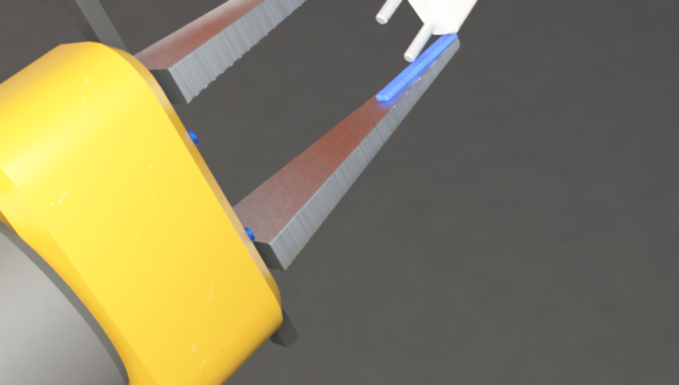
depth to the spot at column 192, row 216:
10 in.
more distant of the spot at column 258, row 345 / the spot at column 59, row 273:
The spot at column 258, row 345.
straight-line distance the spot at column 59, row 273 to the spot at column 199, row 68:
3 in.
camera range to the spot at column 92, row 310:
9 in.
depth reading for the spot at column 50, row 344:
8 in.
